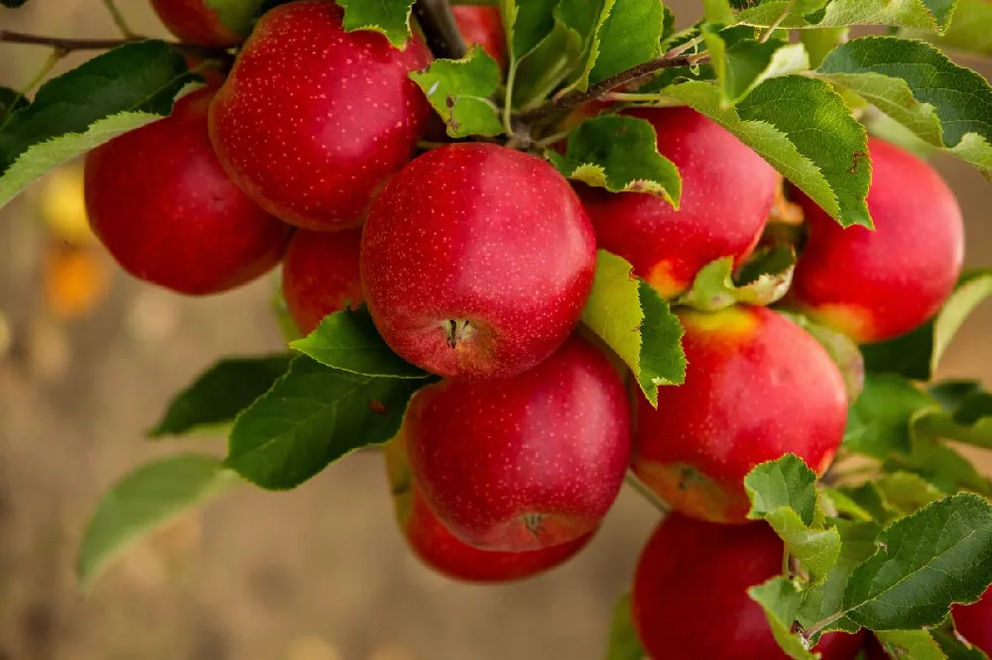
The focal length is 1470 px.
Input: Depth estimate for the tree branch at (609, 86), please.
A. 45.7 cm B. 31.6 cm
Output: A.
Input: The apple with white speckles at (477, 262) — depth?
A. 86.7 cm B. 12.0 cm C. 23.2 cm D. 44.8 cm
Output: D.
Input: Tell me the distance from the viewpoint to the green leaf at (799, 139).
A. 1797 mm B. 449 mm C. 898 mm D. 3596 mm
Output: B.
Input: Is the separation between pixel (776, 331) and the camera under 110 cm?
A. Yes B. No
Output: A.
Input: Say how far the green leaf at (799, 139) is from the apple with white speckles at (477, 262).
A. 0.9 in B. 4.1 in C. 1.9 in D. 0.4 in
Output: B.
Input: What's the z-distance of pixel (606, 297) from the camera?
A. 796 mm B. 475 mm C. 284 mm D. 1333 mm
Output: B.
